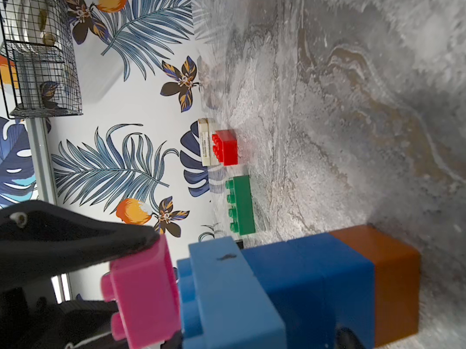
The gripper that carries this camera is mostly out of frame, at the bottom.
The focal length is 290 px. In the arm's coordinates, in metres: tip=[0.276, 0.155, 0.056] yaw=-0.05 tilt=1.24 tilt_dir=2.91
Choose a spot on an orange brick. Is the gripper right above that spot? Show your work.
Orange brick: at (396, 286)
Where the gripper would land: (407, 307)
Offset right in the image ~ 0.006 m, ignoring height (the point only appears left of the landing spot because of the viewpoint)
Offset up in the image ~ 0.015 m
Image right, in the arm's axes = (cos(yaw), sin(yaw)) = (cos(-0.05), sin(-0.05)) = (0.999, -0.050)
Image up, in the arm's axes = (-sin(yaw), cos(yaw)) = (0.050, 0.999)
Move = offset right * image right + offset up * image up = 0.006 * (0.999, -0.050) + 0.015 * (0.050, 0.999) = (0.007, 0.015) m
New position = tip + move = (0.276, 0.155) + (0.007, 0.015) = (0.283, 0.170) m
Length of the move = sqrt(0.007**2 + 0.015**2) = 0.017 m
Lined up (within 0.02 m)? 0.017 < 0.02, so yes
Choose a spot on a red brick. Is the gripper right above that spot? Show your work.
Red brick: at (226, 147)
Where the gripper would land: (407, 307)
Offset right in the image ~ -0.291 m
Offset up in the image ~ 0.008 m
Image right, in the arm's axes = (cos(yaw), sin(yaw)) = (cos(-0.05), sin(-0.05)) = (0.999, -0.050)
Image up, in the arm's axes = (-sin(yaw), cos(yaw)) = (0.050, 0.999)
Move = offset right * image right + offset up * image up = -0.291 * (0.999, -0.050) + 0.008 * (0.050, 0.999) = (-0.290, 0.023) m
New position = tip + move = (0.276, 0.155) + (-0.290, 0.023) = (-0.014, 0.178) m
Length of the move = sqrt((-0.290)**2 + 0.023**2) = 0.291 m
Lined up (within 0.02 m)? 0.291 >= 0.02, so no
